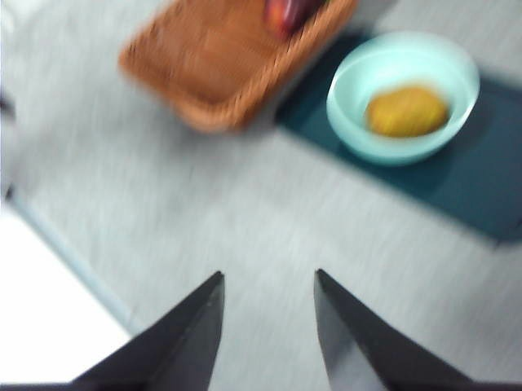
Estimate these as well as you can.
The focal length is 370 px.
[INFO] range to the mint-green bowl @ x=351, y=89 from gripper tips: 281 mm.
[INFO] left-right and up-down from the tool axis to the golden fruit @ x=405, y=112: 120 mm to the right, 22 mm up.
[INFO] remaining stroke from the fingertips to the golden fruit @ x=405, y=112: 221 mm.
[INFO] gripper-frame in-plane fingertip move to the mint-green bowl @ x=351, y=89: 82 mm to the right, 38 mm up.
